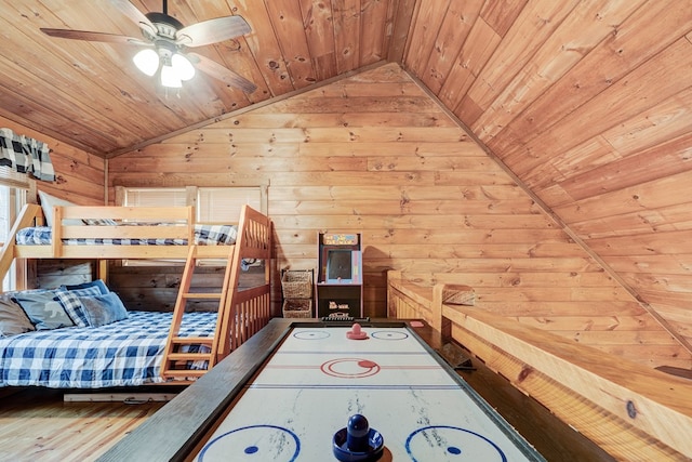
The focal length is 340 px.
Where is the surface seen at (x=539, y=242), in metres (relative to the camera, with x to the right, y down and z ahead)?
(1.94, 0.12, 3.44)

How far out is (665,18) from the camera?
1.47 m

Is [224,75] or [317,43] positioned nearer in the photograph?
[224,75]

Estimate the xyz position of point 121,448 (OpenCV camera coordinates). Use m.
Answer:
(-0.34, 0.33, 0.52)

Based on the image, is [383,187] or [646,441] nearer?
[646,441]

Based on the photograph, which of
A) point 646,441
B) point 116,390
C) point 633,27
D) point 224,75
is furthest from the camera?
point 116,390

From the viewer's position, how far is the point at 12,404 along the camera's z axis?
97.9 inches

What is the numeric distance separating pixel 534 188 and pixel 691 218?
1.22 m

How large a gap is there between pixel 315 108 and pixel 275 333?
2770 millimetres

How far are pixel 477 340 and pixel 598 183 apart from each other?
2.22m

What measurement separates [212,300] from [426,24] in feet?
10.3

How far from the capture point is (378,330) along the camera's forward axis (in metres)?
1.47

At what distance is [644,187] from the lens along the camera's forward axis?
232cm

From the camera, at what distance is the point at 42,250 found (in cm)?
263

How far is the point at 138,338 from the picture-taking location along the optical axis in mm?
2375

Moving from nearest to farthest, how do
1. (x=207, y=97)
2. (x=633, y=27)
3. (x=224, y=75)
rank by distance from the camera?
1. (x=633, y=27)
2. (x=224, y=75)
3. (x=207, y=97)

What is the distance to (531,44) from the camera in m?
2.07

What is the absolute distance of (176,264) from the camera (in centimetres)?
348

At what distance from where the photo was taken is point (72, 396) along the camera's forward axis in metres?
2.53

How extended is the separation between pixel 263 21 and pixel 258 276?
7.41ft

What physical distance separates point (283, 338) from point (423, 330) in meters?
0.57

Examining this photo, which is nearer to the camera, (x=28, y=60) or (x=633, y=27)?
(x=633, y=27)

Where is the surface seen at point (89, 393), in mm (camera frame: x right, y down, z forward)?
(-1898, 1199, 2525)
